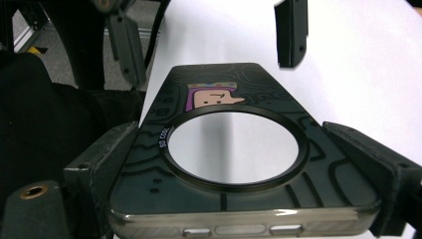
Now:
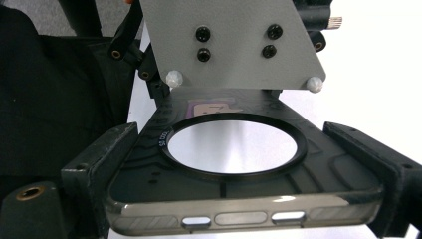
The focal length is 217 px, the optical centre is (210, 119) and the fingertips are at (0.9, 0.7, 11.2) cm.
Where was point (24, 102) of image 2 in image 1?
[20, 126]
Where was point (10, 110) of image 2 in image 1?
[3, 132]
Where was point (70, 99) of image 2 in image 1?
[69, 130]
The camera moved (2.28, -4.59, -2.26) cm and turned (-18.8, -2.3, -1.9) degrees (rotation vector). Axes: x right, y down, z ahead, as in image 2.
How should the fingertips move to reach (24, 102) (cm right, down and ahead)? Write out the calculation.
In image 1: (20, 126)
Lens distortion: small
Corrected for the turn = (20, 126) rotated by (18.8, 2.3, 1.9) degrees = (27, 47)
Parallax in y = 47 − 102 = -55 px
Pixels from centre = 47 − 119 = -72 px
Depth = (focal length × move down − pixels from centre × move ahead) / parallax = (217 × (-4.59) − (-72) × (-2.26)) / (-55) = (-996.03 − 162.72) / (-55) = -1158.75 / (-55) = 21.1 cm
Right of the camera ≈ -18.3 cm
Down from the camera ≈ -1.7 cm
From the fingertips = (right, down, depth) − fingertips = (-18.3, -1.7, 21.1) − (0.9, 0.7, 11.2) = (-19.2, -2.4, 9.9) cm
If I closed now, would that point be between the fingertips? no
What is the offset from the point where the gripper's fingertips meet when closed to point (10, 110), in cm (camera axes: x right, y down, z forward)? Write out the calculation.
In image 1: (3, 132)
Lens distortion: small
Corrected for the turn = (3, 132) rotated by (18.8, 2.3, 1.9) degrees = (12, 53)
Parallax in y = 53 − 110 = -57 px
Pixels from centre = 53 − 119 = -66 px
Depth = (focal length × move down − pixels from centre × move ahead) / parallax = (217 × (-4.59) − (-66) × (-2.26)) / (-57) = (-996.03 − 149.16) / (-57) = -1145.19 / (-57) = 20.1 cm
Right of the camera ≈ -18.7 cm
Down from the camera ≈ -0.9 cm
From the fingertips = (right, down, depth) − fingertips = (-18.7, -0.9, 20.1) − (0.9, 0.7, 11.2) = (-19.6, -1.6, 8.9) cm
If I closed now, would that point be between the fingertips? no
